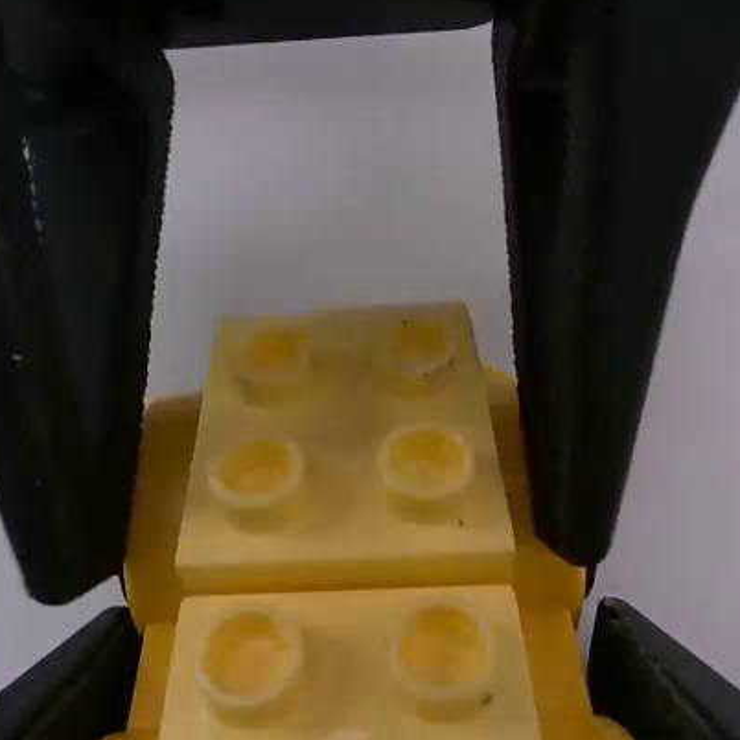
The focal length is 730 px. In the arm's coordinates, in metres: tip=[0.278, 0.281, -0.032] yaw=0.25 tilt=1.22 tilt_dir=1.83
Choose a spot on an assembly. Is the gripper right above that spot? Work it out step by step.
Assembly: pixel (343, 464)
Spot straight below the gripper: (364, 645)
Offset right in the image ≈ 0.000 m
Offset up in the image ≈ 0.003 m
Image right, in the arm's axes = (cos(yaw), sin(yaw)) = (cos(0.25), sin(0.25)) = (0.969, 0.247)
Image up, in the arm's axes = (-sin(yaw), cos(yaw)) = (-0.247, 0.969)
Move = offset right × image right + offset up × image up = 0.000 × (0.969, 0.247) + 0.003 × (-0.247, 0.969) = (-0.001, 0.003) m
Target = tip + move = (0.278, 0.281) + (-0.001, 0.003) = (0.277, 0.284) m
Distance to move = √((-0.001)² + 0.003²) = 0.003 m
Lined up (within 0.02 m)? 0.003 < 0.02, so yes
